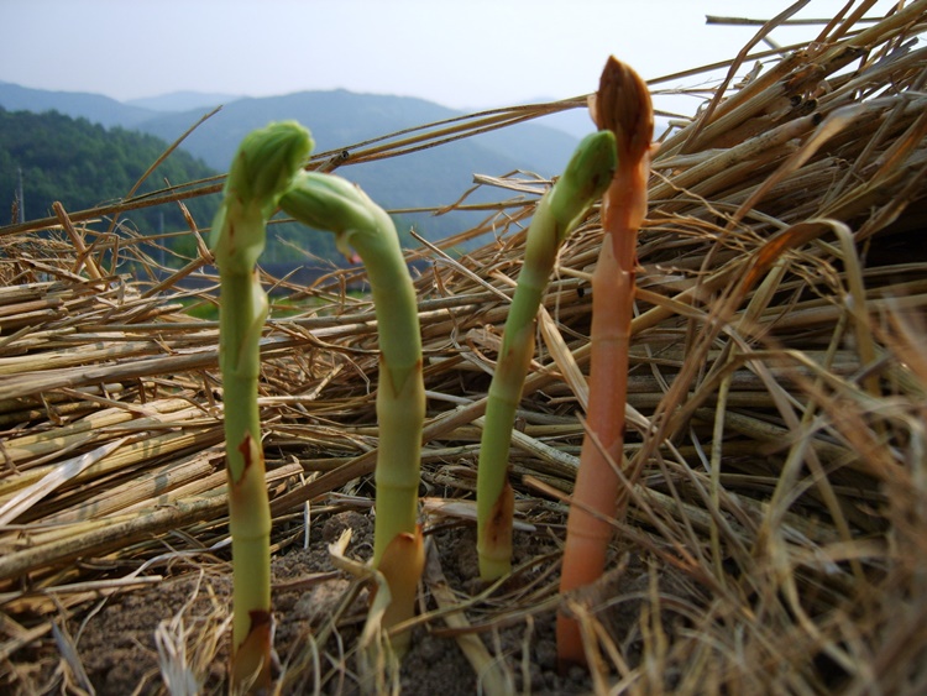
Work out how far the green asparagus spear at x=396, y=372 is from the camera's viewpoint.
A. 21 inches
B. 14 inches
C. 6 inches
D. 9 inches
Answer: B
